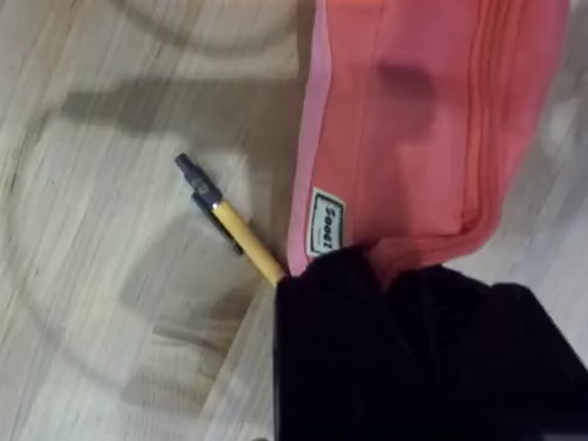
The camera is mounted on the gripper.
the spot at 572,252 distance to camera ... 0.285 meters.
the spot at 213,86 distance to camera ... 0.241 meters.
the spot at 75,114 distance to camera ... 0.232 meters.
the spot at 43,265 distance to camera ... 0.239 meters.
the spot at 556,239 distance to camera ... 0.282 meters.
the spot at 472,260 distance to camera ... 0.277 meters.
